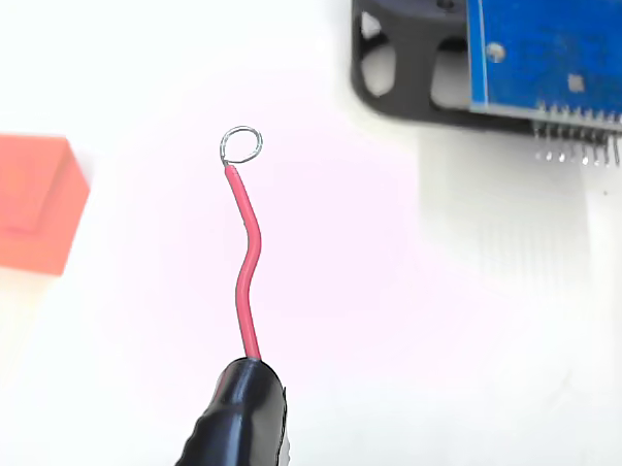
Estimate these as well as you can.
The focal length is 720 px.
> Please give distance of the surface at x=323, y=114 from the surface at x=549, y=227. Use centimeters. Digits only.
13.0
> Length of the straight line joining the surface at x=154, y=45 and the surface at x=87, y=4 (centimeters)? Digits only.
7.4
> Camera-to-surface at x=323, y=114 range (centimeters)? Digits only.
36.9
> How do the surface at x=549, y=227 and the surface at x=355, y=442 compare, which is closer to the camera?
surface at x=355, y=442
